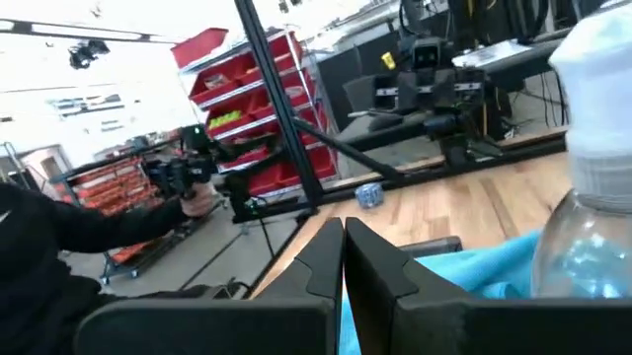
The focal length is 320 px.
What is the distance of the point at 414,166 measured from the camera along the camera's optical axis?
2.458ft

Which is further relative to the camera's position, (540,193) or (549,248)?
(540,193)

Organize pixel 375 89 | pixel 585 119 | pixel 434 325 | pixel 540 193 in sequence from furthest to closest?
pixel 375 89 > pixel 540 193 > pixel 585 119 > pixel 434 325

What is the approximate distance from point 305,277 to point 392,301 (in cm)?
1.7

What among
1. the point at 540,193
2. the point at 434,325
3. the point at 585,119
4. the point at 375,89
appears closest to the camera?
the point at 434,325

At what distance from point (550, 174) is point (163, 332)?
61.9 centimetres

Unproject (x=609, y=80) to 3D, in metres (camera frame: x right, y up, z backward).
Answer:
(0.080, 0.027, -0.087)

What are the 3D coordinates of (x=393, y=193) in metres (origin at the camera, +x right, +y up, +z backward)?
(0.162, -0.034, -0.679)

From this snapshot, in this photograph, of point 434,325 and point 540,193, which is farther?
point 540,193

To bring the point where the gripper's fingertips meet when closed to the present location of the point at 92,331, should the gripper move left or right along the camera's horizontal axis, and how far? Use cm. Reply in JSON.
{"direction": "left", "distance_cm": 3.5}

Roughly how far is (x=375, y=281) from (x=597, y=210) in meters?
0.079

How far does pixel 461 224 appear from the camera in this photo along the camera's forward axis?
47.5cm

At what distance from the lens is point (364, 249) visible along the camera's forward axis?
0.261ft

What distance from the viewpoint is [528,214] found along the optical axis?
0.435 metres

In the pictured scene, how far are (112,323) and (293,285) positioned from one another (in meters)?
0.033

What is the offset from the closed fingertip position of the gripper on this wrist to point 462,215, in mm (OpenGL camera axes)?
(216, -40, -387)

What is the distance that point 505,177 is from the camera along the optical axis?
1.836 feet

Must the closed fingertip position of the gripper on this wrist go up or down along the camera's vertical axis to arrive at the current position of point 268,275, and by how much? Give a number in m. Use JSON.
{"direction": "down", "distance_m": 0.149}

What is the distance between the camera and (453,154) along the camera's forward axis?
681 mm

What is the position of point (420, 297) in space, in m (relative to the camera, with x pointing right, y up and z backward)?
(0.019, -0.022, -0.058)

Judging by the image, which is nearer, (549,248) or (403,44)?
(549,248)

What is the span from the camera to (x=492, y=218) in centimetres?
46.1

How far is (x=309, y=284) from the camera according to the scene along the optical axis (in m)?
0.062

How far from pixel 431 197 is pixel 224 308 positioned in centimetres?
60.5

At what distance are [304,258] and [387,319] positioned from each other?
2.2cm

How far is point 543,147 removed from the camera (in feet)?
1.923

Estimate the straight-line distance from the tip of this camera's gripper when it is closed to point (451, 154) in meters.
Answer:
0.641
